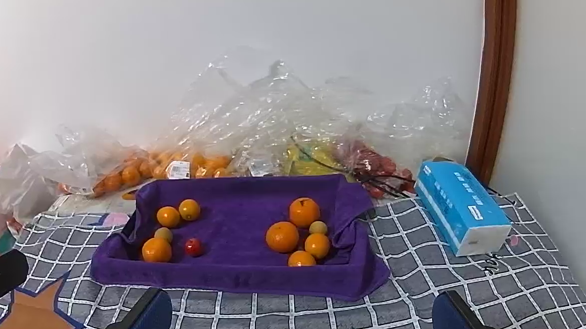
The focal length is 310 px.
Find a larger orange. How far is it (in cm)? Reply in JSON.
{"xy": [281, 236], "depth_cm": 38.7}
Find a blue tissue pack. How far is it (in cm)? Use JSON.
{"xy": [473, 225], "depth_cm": 34.7}
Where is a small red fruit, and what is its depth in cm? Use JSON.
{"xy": [194, 250], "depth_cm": 38.8}
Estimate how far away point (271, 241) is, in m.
0.392
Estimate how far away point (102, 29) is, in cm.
47.0
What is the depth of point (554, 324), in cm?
25.8
